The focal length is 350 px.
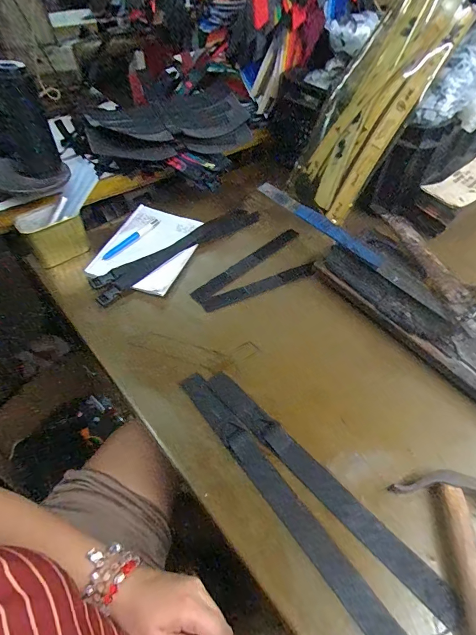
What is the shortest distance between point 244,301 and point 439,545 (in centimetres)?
40.8

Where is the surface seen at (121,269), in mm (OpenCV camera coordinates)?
(-203, -84, 611)

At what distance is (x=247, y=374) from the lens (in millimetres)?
517

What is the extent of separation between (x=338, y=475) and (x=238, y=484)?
12.2 centimetres

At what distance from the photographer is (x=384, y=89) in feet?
1.874

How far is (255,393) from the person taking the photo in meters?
0.501

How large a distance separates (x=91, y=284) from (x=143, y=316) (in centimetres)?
11.7

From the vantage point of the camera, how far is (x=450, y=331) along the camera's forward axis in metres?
0.492

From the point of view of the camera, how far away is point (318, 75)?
2.297 feet

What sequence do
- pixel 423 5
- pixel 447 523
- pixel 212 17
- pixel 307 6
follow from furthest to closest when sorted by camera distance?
pixel 212 17 → pixel 307 6 → pixel 423 5 → pixel 447 523

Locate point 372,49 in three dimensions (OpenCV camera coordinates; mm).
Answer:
(224, -445, 585)

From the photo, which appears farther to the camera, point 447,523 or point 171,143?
point 171,143

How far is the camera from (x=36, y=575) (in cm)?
25.8

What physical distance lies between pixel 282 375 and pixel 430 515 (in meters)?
0.238

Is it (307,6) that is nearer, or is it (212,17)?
(307,6)

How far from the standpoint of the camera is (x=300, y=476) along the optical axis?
43.5 cm

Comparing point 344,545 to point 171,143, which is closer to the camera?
point 344,545

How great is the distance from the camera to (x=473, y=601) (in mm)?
337

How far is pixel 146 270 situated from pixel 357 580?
0.517 m

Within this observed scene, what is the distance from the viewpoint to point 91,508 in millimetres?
510

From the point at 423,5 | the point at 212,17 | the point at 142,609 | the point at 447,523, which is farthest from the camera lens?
the point at 212,17

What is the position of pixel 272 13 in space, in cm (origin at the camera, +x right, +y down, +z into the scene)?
(6.4, -56.5, 65.3)

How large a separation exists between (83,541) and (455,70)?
797mm
